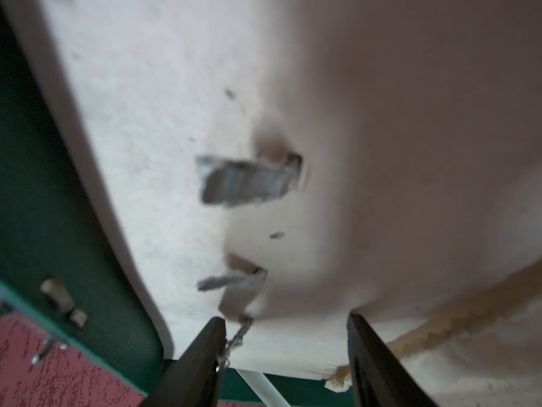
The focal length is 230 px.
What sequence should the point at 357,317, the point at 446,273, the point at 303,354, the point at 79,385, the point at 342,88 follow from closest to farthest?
the point at 342,88
the point at 446,273
the point at 357,317
the point at 303,354
the point at 79,385

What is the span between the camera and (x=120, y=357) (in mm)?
95

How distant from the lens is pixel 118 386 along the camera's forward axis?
1.858 ft

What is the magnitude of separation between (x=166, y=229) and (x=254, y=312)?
5.2 centimetres

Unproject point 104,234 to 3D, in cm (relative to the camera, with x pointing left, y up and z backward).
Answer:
(4.6, -0.8, -6.6)

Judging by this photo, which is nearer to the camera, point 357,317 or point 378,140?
point 378,140

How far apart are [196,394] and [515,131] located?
98mm

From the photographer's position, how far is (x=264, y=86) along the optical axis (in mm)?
37

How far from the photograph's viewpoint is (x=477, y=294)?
0.073 metres

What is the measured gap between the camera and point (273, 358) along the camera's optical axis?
137 millimetres

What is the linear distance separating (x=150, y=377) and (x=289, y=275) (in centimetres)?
11.6

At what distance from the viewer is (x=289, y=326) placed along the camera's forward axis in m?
0.102

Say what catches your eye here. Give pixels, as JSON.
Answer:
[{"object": "jewelry chain", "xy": [237, 338]}]

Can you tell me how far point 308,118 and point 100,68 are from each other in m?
0.035

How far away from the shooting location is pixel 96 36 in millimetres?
35

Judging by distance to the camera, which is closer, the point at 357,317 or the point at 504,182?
the point at 504,182

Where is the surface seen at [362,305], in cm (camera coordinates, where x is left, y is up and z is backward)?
(-3.5, -3.6, -8.4)

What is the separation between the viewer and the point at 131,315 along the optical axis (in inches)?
3.65
